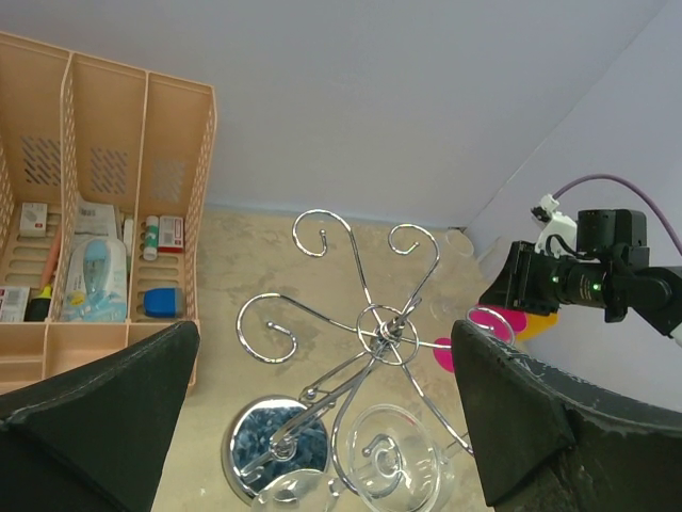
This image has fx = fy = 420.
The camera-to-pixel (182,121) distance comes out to 57 cm.
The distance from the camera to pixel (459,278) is 97 cm.
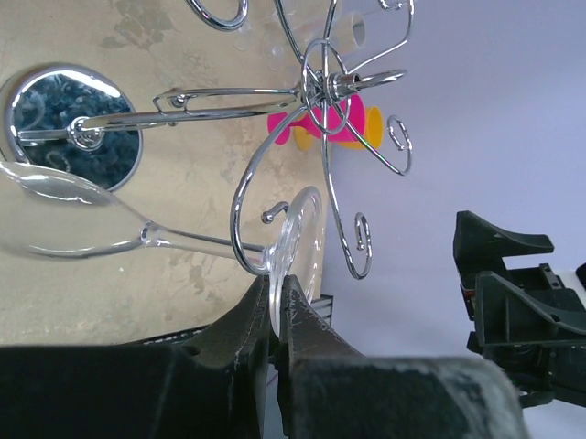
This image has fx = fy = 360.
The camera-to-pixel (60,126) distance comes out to 36 cm.
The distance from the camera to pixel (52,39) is 37 cm.
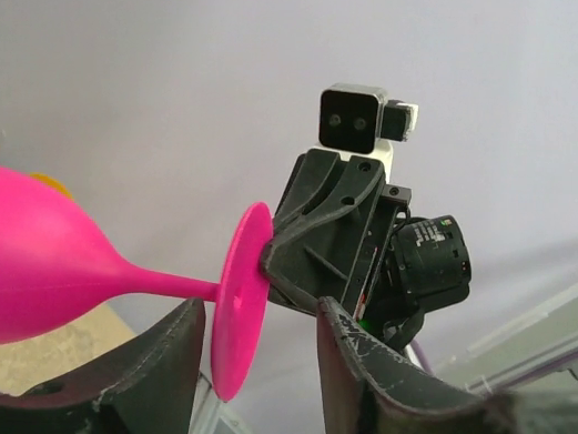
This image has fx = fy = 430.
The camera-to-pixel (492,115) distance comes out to 67 cm.
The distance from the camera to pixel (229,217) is 73 cm.
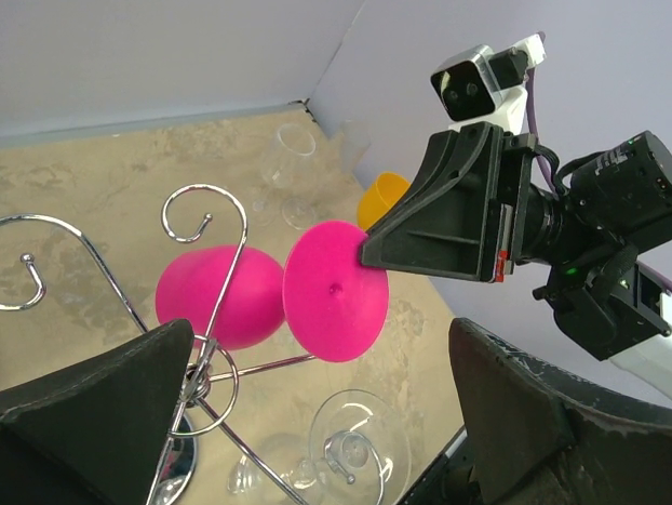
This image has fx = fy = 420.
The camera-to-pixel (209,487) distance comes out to 49 cm.
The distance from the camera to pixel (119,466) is 10 cm.
